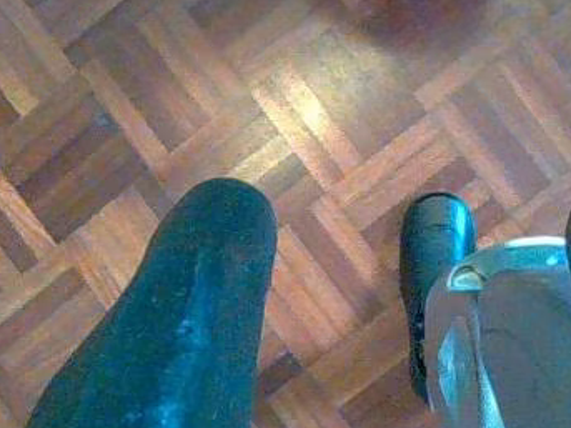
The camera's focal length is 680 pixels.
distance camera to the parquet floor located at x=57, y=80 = 27.2 inches.
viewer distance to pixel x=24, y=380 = 28.2 inches.
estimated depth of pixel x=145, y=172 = 26.8 inches.
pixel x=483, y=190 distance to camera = 24.4 inches.
